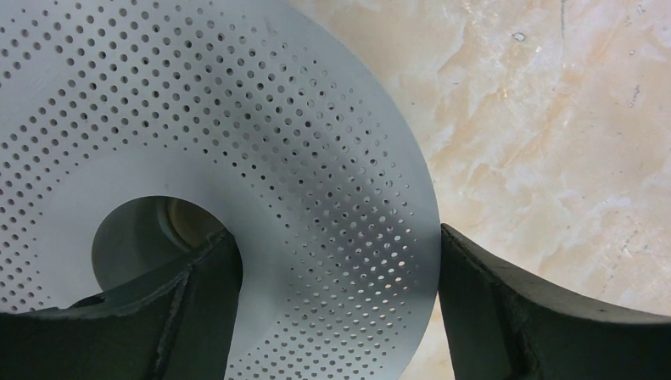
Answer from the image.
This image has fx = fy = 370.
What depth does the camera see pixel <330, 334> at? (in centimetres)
13.8 centimetres
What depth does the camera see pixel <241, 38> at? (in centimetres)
10.9 centimetres
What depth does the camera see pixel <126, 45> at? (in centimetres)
11.0 centimetres
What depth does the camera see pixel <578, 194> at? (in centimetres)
19.6 centimetres
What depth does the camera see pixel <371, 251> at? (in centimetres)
12.8 centimetres
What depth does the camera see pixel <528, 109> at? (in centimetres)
18.3 centimetres
